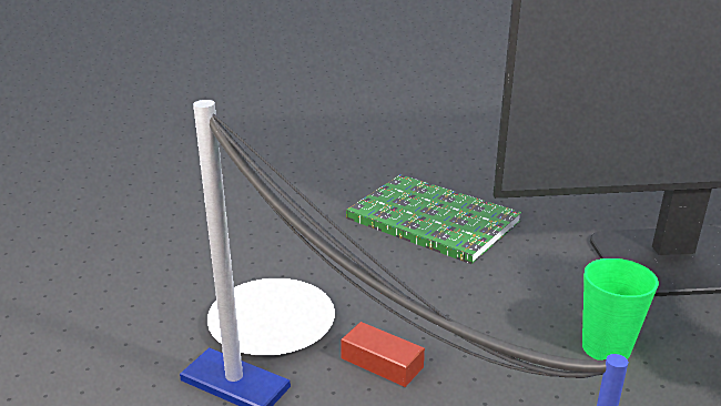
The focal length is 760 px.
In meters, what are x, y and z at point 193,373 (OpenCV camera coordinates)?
(-0.205, 0.209, 0.920)

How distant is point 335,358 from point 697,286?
525mm

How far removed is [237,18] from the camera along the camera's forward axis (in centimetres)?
241.0

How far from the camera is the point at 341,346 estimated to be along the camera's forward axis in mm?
990

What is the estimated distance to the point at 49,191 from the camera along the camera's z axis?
1378mm

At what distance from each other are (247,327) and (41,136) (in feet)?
2.768

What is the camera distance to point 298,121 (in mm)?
1662

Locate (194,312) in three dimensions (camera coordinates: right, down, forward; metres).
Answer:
(-0.233, 0.153, 1.054)

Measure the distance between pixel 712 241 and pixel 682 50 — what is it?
1.138 feet

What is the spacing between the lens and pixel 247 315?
104.1cm

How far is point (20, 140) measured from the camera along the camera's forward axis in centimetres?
158.4

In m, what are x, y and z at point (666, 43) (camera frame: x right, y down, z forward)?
(0.386, -0.201, 0.998)

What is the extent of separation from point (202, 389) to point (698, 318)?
66.2 cm

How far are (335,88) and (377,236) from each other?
69.8cm

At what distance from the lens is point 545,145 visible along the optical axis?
1.051m

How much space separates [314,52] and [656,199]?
1.058 metres

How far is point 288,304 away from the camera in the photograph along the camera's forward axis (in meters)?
1.065

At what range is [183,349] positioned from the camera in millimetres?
982
